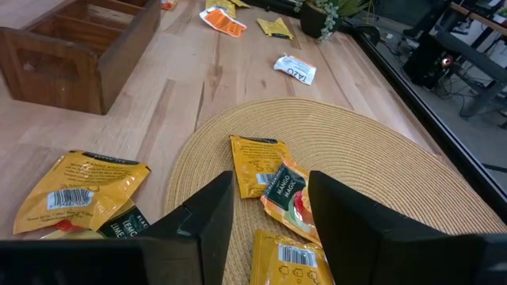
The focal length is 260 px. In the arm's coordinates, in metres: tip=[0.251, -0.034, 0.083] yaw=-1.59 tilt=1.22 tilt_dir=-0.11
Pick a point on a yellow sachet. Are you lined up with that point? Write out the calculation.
Yellow sachet: pixel (259, 153)
Where the gripper would land if lowered straight down: (231, 274)
Error right in the picture ~ 0.018 m
Error up in the picture ~ 0.110 m
Picture right, in the arm's axes = (cos(yaw), sin(yaw)) = (cos(-1.59), sin(-1.59)) = (-0.019, -1.000)
Picture up, in the arm's axes = (-sin(yaw), cos(yaw)) = (1.000, -0.019)
Move = error right * picture right + error up * picture up = 0.018 * (-0.019, -1.000) + 0.110 * (1.000, -0.019) = (0.110, -0.020) m
Target = tip + move = (0.251, -0.034) + (0.110, -0.020) = (0.361, -0.054) m
Distance to move = sqrt(0.110**2 + (-0.020)**2) = 0.112 m
Lined up (within 0.02 m)? 0.112 >= 0.02, so no
